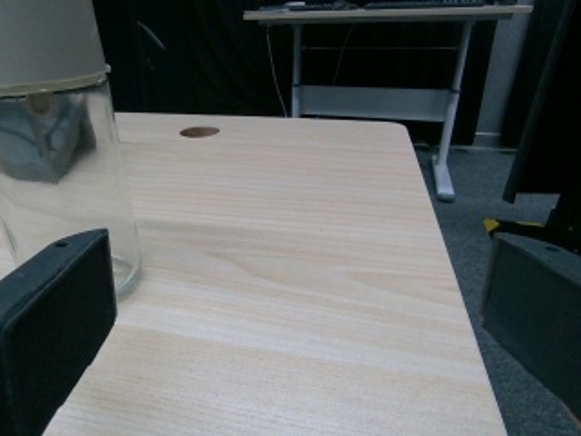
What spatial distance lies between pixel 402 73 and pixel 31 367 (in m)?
2.231

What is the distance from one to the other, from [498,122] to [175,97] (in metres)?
1.828

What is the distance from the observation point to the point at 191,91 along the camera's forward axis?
2274mm

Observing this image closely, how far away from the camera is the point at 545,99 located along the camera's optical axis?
1.028m

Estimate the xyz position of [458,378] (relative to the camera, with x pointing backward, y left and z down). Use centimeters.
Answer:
(-16.8, -6.9, 6.6)

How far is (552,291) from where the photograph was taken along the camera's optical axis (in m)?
0.077

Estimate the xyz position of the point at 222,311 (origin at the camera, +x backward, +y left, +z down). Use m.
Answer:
(-0.200, 0.035, 0.048)

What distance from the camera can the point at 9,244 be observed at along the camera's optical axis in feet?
0.569

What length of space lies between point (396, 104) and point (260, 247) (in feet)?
6.274

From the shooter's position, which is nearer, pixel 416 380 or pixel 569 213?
pixel 416 380

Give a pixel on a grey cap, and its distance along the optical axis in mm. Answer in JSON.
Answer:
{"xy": [17, 44], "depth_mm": 132}

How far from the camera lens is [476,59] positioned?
2.121m

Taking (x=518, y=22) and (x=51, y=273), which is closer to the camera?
(x=51, y=273)

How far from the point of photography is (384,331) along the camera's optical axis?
191mm

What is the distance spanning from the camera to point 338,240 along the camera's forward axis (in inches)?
10.34

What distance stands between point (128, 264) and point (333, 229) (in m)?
0.137

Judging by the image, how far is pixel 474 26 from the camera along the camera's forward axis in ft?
6.732

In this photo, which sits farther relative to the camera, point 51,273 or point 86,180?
point 86,180
